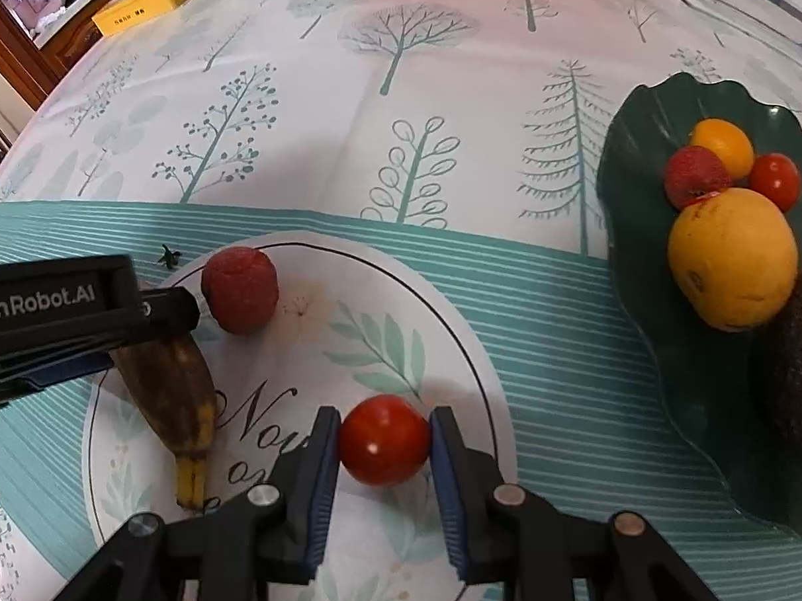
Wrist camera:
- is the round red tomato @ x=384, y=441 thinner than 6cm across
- yes
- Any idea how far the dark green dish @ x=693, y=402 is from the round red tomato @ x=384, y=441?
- ~10cm
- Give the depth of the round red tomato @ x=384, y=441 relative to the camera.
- ~11cm
